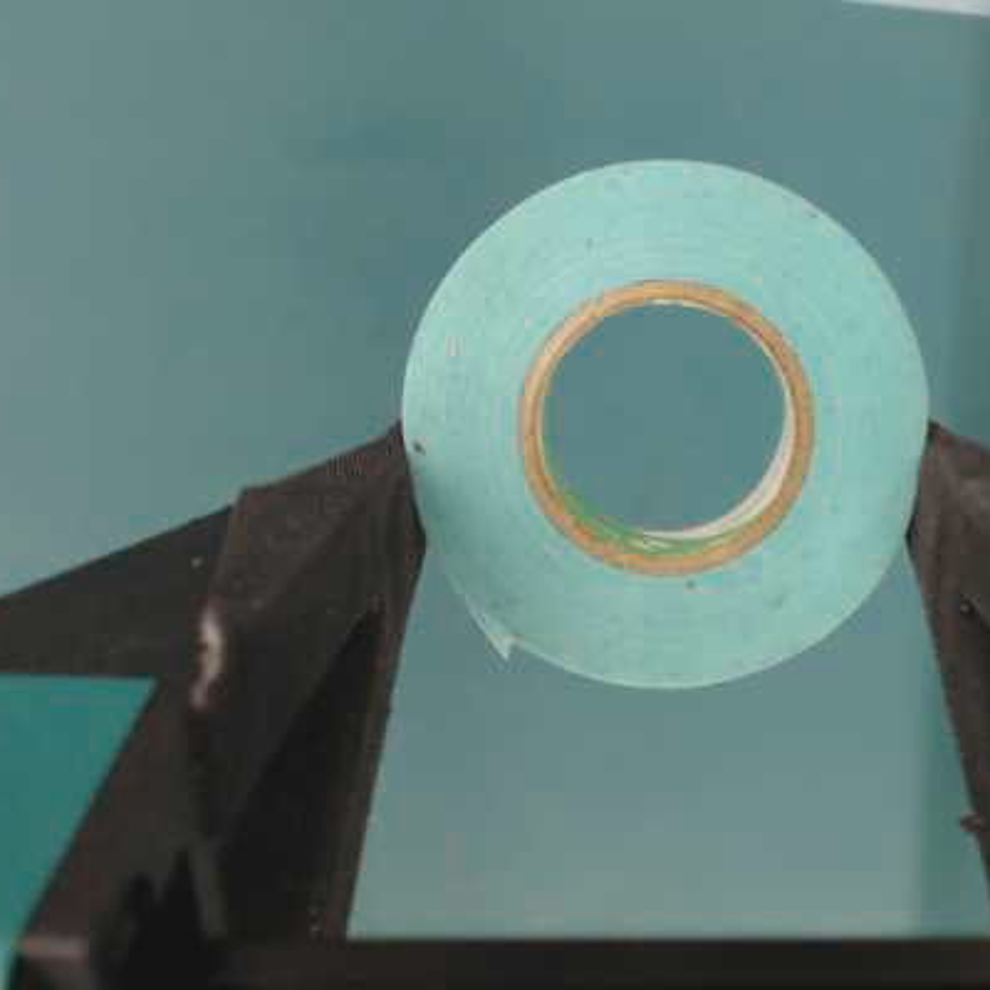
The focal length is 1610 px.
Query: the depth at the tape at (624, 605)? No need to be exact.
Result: It's roughly 16 cm from the lens.
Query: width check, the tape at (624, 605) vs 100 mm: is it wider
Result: No.
